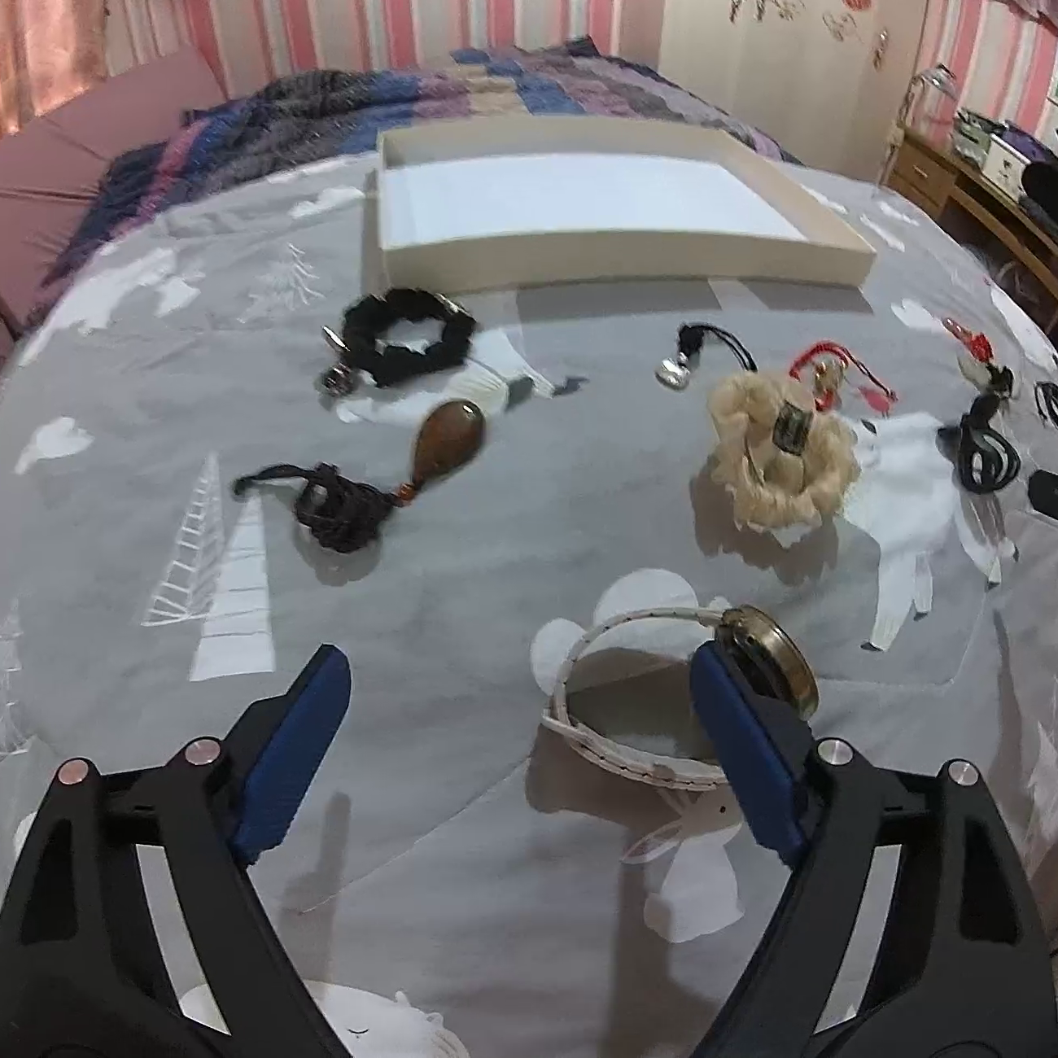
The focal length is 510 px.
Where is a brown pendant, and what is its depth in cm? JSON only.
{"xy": [452, 435], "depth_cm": 19.0}
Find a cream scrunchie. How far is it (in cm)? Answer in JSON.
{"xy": [755, 483], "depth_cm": 17.2}
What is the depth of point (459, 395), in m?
0.21
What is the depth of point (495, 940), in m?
0.11
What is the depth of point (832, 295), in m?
0.27
